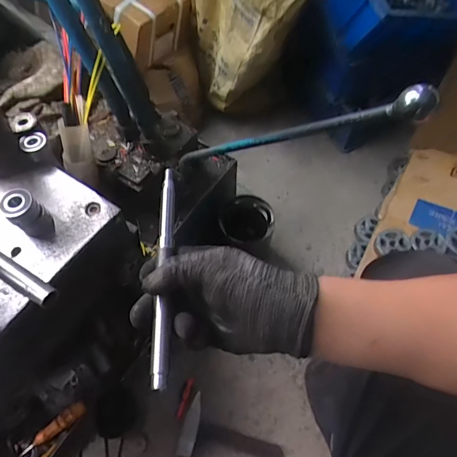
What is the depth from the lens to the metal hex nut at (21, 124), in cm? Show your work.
Opposite edges: (9, 122), (37, 122)
True size across the line of sight ≈ 3.9 cm
Apparent size = 37 - 9 = 28 px
Focal length ≈ 390 px
Distance = focal length * true size / apparent size = 390 * 3.9 / 28 = 54.3 cm
